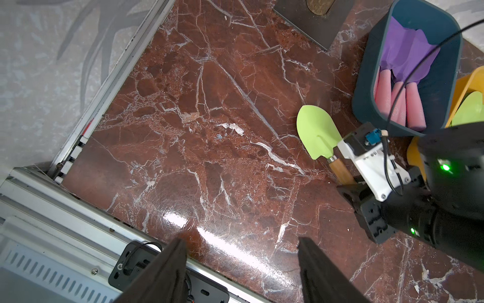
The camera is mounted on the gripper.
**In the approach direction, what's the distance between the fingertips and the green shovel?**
24.8 centimeters ahead.

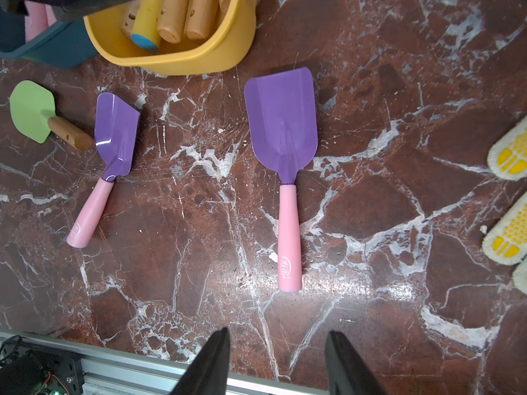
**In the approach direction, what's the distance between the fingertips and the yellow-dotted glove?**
10.4 centimeters ahead.

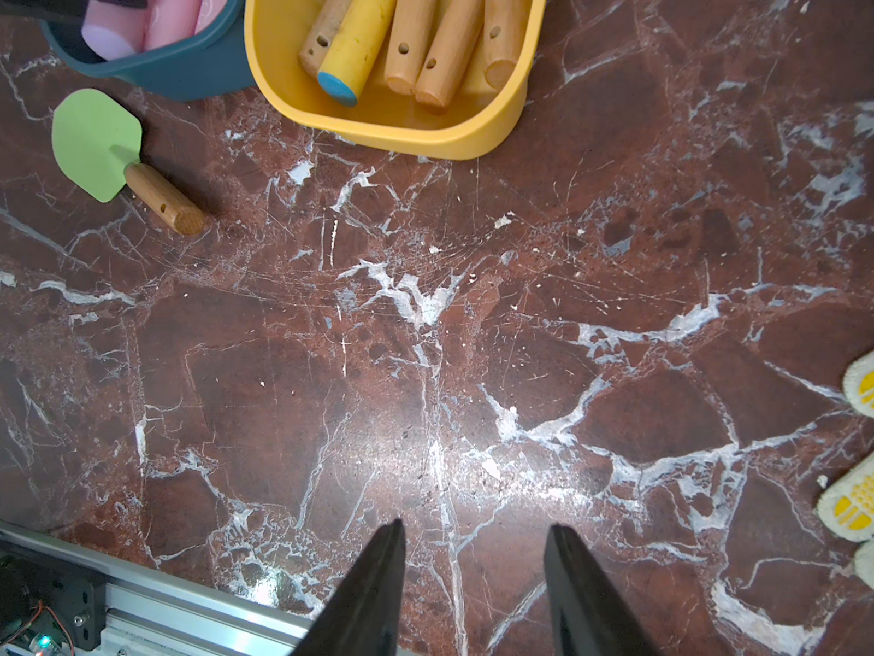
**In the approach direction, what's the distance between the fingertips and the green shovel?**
28.2 centimeters ahead.

